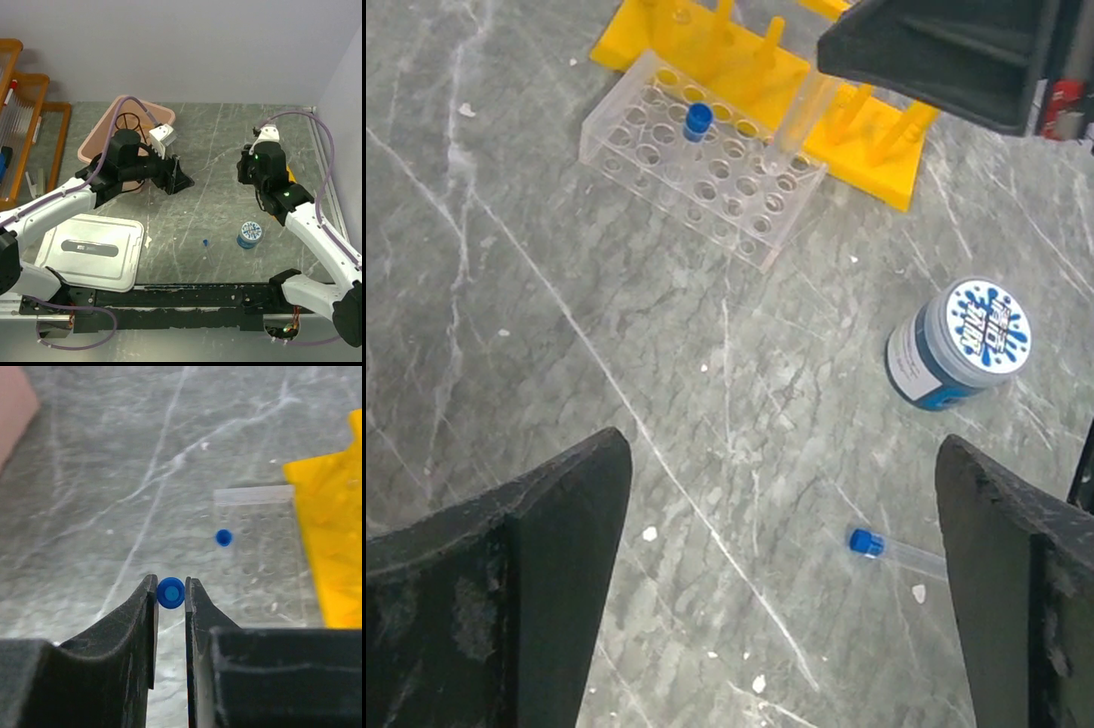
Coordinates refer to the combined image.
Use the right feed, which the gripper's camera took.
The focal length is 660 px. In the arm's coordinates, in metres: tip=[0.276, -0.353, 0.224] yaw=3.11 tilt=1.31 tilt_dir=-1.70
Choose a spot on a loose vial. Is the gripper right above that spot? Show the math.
Loose vial: pixel (892, 549)
Where the gripper would land: (648, 556)
Offset right in the image ~ 0.140 m
Offset up in the image ~ 0.012 m
Image right, in the arm's axes = (cos(yaw), sin(yaw)) = (cos(3.11), sin(3.11)) = (-1.000, 0.032)
Image up, in the arm's axes = (-sin(yaw), cos(yaw)) = (-0.032, -1.000)
Move = offset right * image right + offset up * image up = 0.140 * (-1.000, 0.032) + 0.012 * (-0.032, -1.000) = (-0.140, -0.008) m
Goal = tip + move = (0.276, -0.353) + (-0.140, -0.008) = (0.136, -0.361) m
Distance to move = sqrt((-0.140)**2 + (-0.008)**2) = 0.140 m
Lined up (within 0.02 m)? 0.140 >= 0.02, so no
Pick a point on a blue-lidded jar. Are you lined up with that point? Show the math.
Blue-lidded jar: pixel (957, 341)
Where the gripper would land: (648, 556)
Offset right in the image ~ 0.146 m
Offset up in the image ~ 0.117 m
Image right, in the arm's axes = (cos(yaw), sin(yaw)) = (cos(3.11), sin(3.11)) = (-1.000, 0.032)
Image up, in the arm's axes = (-sin(yaw), cos(yaw)) = (-0.032, -1.000)
Move = offset right * image right + offset up * image up = 0.146 * (-1.000, 0.032) + 0.117 * (-0.032, -1.000) = (-0.150, -0.112) m
Goal = tip + move = (0.276, -0.353) + (-0.150, -0.112) = (0.126, -0.465) m
Distance to move = sqrt((-0.150)**2 + (-0.112)**2) = 0.187 m
Lined up (within 0.02 m)? 0.187 >= 0.02, so no
